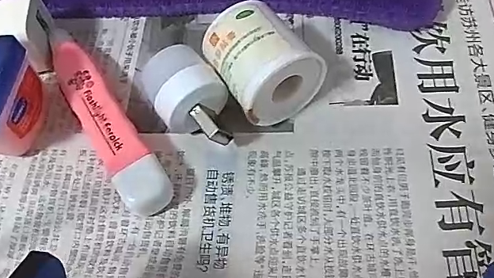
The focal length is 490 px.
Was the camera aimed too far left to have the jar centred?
no
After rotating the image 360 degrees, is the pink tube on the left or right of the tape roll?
left
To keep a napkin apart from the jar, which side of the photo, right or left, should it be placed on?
right
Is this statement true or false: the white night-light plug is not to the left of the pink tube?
true
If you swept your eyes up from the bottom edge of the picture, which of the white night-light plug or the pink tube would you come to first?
the pink tube
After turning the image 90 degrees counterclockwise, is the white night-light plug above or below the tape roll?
below
